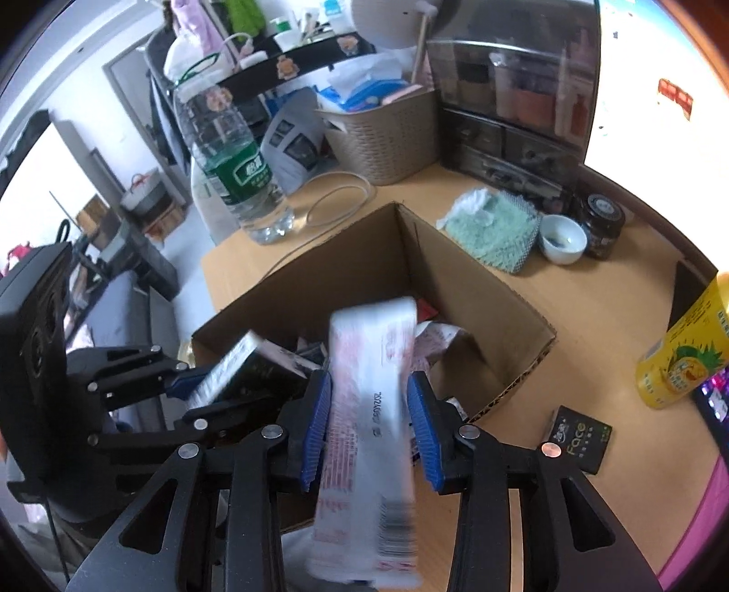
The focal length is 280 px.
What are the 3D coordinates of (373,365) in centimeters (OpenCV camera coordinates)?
(0.4, 2.8, 12.7)

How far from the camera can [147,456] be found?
7.7 cm

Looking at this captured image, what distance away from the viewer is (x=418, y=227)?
0.671 ft

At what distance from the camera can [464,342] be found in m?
0.254

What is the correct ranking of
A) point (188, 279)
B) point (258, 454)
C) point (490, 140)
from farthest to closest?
point (188, 279), point (490, 140), point (258, 454)

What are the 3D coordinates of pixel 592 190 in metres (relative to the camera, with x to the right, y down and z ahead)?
(0.297, -0.149, 0.252)

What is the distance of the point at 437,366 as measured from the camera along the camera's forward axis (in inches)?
10.01

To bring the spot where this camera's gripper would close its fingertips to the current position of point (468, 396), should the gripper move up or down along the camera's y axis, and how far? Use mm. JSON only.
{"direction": "down", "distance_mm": 46}

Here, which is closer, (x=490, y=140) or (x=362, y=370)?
(x=362, y=370)

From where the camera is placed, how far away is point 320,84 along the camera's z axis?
0.381 meters

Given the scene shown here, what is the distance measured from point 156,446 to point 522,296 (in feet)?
1.101

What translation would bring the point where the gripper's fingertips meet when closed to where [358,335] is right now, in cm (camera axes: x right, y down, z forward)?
(-0.4, -2.2, 0.9)

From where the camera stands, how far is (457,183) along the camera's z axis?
0.409 m

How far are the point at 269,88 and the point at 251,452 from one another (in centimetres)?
55.1

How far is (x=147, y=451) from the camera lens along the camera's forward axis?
0.078 m

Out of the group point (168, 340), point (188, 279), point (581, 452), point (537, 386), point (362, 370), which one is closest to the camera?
point (362, 370)

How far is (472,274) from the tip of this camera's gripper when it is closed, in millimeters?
107

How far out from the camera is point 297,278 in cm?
21.6

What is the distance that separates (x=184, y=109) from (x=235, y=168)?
12.5cm

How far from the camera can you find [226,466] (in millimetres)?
64

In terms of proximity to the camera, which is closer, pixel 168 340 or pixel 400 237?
pixel 400 237

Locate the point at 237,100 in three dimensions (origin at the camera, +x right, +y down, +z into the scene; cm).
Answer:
(-22.4, -36.1, 35.9)

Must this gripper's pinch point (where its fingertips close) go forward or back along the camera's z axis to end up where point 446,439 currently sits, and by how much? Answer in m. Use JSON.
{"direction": "back", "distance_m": 0.056}

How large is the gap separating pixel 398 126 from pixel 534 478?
43.5 cm

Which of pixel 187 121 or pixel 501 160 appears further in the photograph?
pixel 501 160

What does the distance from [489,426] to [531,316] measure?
0.409 ft
